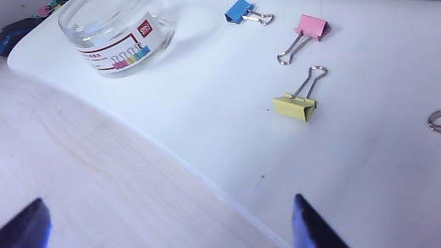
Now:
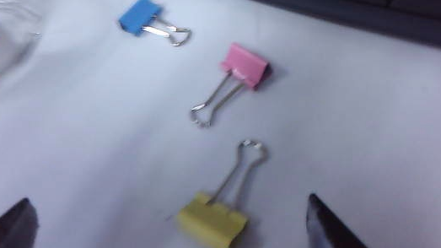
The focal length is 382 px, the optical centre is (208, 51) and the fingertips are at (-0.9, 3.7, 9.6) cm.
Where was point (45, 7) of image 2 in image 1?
[174, 16]
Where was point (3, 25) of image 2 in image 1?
[154, 23]
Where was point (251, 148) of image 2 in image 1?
[316, 70]
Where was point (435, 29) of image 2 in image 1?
out of view
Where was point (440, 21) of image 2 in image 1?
out of view
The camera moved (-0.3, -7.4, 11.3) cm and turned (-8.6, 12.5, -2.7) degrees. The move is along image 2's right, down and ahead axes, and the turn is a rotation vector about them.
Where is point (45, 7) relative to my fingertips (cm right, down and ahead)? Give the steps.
In image 1: (174, 16)
Lens distortion: small
With the camera's turn undone = (174, 16) rotated by (8.6, -12.5, 2.7) degrees = (88, -50)
Shift in y = -50 - 7 = -57 px
Pixels from centre = -50 - 51 = -101 px
Depth = (focal length × move down - pixels from centre × move ahead) / shift = (382 × (-7.4) - (-101) × 11.3) / (-57) = (-2826.8 - (-1141.3)) / (-57) = -1685.5 / (-57) = 29.6 cm
Right of the camera = (x - centre x) × depth / focal length = (45 - 208) × 29.6 / 382 = -12.6 cm
Down from the camera = (y - centre y) × depth / focal length = (7 - 51) × 29.6 / 382 = -3.4 cm
From the fingertips = (right, down, depth) - fingertips = (-12.6, -3.4, 29.6) - (-0.9, 3.7, 9.6) = (-11.7, -7.1, 20.0) cm
Between the fingers? no
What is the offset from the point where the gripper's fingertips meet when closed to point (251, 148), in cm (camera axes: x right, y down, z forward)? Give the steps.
In image 1: (316, 70)
Lens distortion: small
With the camera's turn undone = (316, 70) rotated by (8.6, -12.5, 2.7) degrees = (230, 16)
Shift in y = 16 - 148 = -132 px
Pixels from centre = 16 - 51 = -35 px
Depth = (focal length × move down - pixels from centre × move ahead) / shift = (382 × (-7.4) - (-35) × 11.3) / (-132) = (-2826.8 - (-395.5)) / (-132) = -2431.3 / (-132) = 18.4 cm
Right of the camera = (x - centre x) × depth / focal length = (251 - 208) × 18.4 / 382 = 2.1 cm
Down from the camera = (y - centre y) × depth / focal length = (148 - 51) × 18.4 / 382 = 4.7 cm
From the fingertips = (right, down, depth) - fingertips = (2.1, 4.7, 18.4) - (-0.9, 3.7, 9.6) = (3.0, 1.0, 8.8) cm
Between the fingers? no
